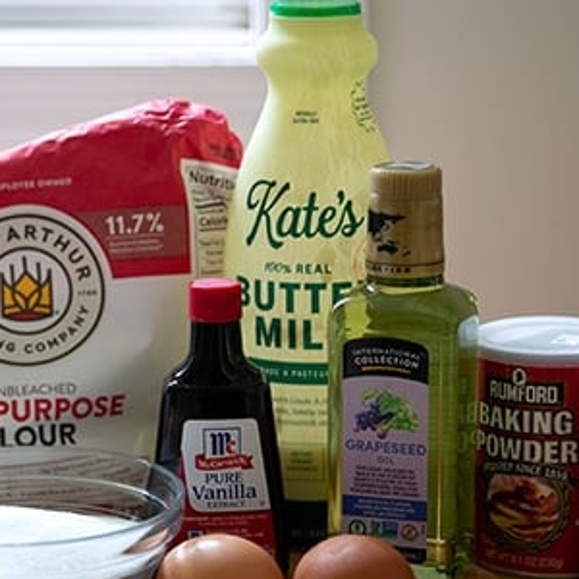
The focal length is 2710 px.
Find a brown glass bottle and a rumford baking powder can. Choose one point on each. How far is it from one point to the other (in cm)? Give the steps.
Brown glass bottle: at (222, 425), depth ≈ 110.9 cm
Rumford baking powder can: at (545, 446), depth ≈ 111.2 cm
Difference across the image ≈ 13.3 cm
Depth difference = 111.2 - 110.9 = 0.3 cm
Distance = √(difference across the image² + depth difference²) = √(13.3² + 0.3²) = 13.3 cm
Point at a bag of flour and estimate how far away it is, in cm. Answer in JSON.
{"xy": [31, 286], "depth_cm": 116.9}
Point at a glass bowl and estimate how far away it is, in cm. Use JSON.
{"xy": [14, 539], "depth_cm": 106.9}
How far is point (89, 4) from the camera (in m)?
1.370
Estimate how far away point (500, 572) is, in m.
1.141
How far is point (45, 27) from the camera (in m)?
1.374
